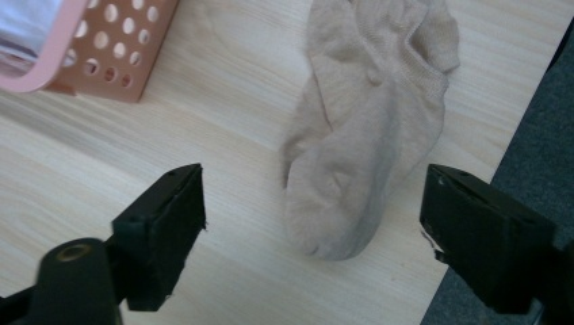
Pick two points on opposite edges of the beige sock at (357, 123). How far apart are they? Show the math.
Actual size ≈ 9.3 cm
Endpoints: (295, 111), (436, 140)
Size in pixels = √((436 − 295)² + (140 − 111)²) = 144 px
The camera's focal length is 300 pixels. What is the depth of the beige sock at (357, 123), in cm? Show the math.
Distance from the camera = focal length × actual size / size in pixels = 300 × 9.3 / 144 = 19.4 cm
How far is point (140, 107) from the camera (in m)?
0.211
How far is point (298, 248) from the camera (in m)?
0.201
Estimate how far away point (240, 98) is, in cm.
20.3
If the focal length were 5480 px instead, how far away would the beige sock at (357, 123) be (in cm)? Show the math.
Distance from the camera = focal length × actual size / size in pixels = 5480 × 9.3 / 144 = 353.9 cm
